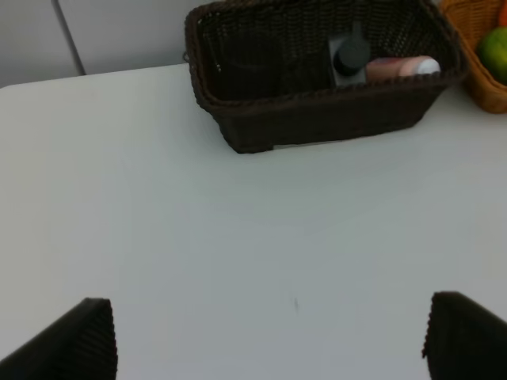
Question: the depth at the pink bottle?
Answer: 0.583 metres

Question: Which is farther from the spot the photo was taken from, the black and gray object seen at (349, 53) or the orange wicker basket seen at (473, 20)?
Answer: the orange wicker basket

